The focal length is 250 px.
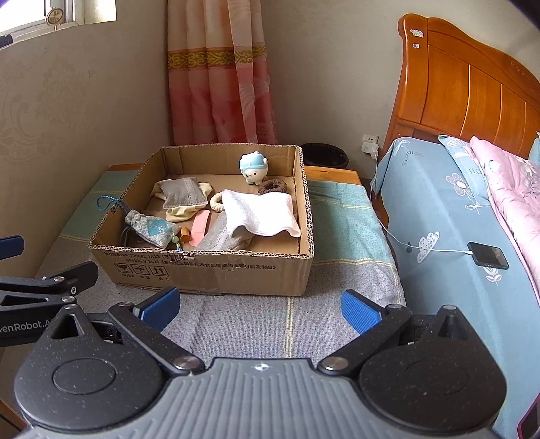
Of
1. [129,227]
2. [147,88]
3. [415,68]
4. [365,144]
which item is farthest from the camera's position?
[365,144]

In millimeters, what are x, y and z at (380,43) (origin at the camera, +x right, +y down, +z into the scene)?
(545, -868, 815)

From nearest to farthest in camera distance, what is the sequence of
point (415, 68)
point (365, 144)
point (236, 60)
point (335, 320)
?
point (335, 320) → point (236, 60) → point (415, 68) → point (365, 144)

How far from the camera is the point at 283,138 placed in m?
1.237

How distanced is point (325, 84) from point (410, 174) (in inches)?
22.91

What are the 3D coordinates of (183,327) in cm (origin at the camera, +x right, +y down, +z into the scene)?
(-9.0, 10.9, 26.4)

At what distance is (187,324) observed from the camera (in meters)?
0.266

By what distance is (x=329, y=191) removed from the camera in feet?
1.441

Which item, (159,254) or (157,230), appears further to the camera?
(157,230)

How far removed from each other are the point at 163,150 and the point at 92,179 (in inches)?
8.05

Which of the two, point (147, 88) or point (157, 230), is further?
point (147, 88)

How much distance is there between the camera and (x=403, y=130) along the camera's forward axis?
935 millimetres

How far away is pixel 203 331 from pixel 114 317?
0.673 ft

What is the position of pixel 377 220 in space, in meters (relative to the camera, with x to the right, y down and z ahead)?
(0.197, -0.019, 0.398)

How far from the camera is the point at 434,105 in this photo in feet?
2.685

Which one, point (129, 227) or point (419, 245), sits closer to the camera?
point (129, 227)

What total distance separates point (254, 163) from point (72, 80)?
1.356 ft

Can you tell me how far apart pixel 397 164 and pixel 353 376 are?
1084 millimetres

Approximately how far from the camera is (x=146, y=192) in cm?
37.9

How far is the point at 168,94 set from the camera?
2.470ft

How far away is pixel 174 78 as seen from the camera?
689 mm

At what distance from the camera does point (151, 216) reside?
328 mm

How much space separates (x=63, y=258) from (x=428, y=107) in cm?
132.4
